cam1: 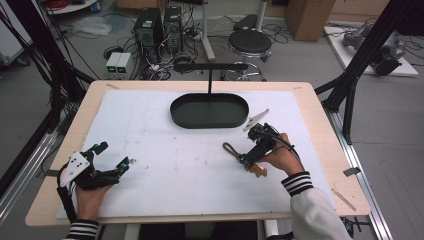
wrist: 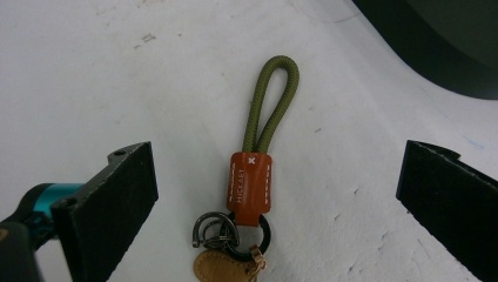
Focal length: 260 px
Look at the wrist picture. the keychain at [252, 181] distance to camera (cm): 13.9
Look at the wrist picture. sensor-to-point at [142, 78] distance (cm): 16.5
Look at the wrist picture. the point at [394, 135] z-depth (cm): 15.9
